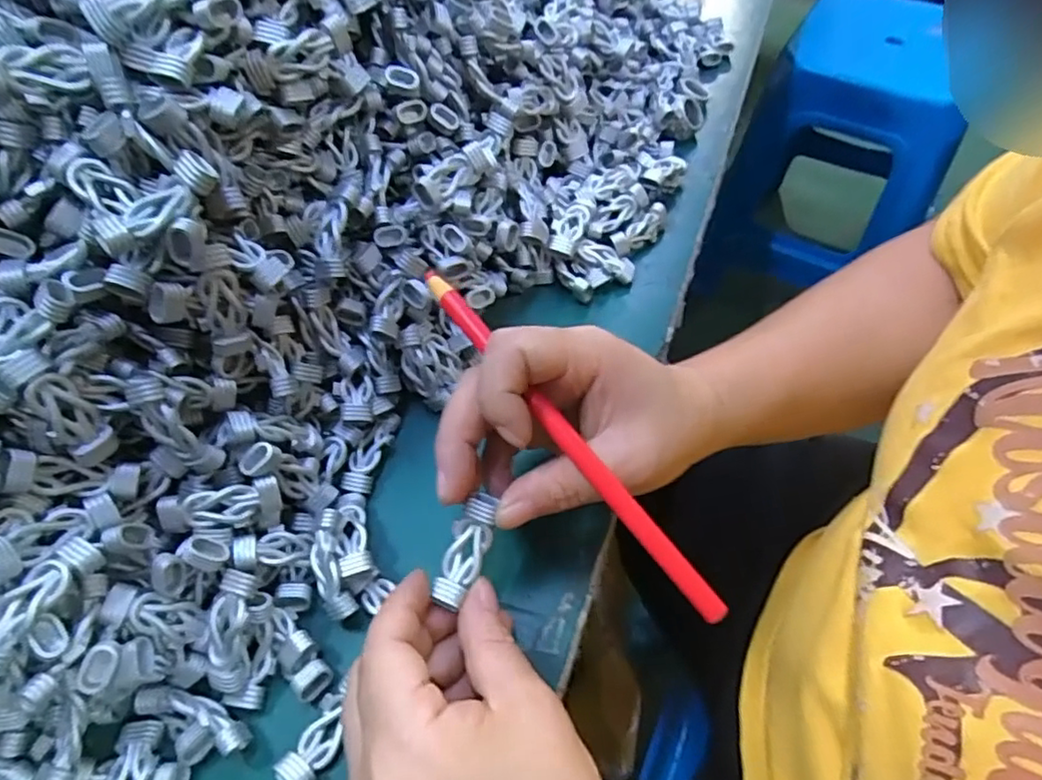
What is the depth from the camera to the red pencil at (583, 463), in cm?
23.5
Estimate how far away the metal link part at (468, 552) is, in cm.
24.2
